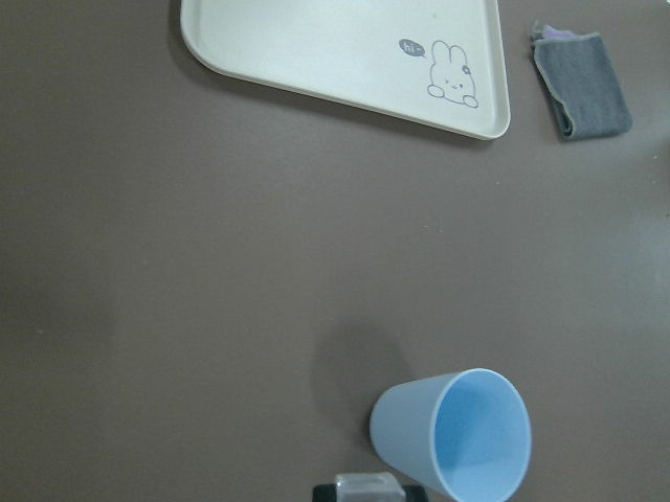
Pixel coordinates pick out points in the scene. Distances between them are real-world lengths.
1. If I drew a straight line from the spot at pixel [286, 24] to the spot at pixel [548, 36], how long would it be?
Best guess: 33.7 centimetres.
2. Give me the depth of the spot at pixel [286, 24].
Roughly 38.3 centimetres from the viewpoint.
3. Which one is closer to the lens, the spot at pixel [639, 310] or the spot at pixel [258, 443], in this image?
The spot at pixel [258, 443] is closer to the camera.
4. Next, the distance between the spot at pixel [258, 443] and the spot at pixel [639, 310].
Approximately 46.2 centimetres.
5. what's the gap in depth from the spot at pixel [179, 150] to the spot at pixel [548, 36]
23.8 centimetres, approximately.
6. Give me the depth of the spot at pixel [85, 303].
Its depth is about 27.0 centimetres.
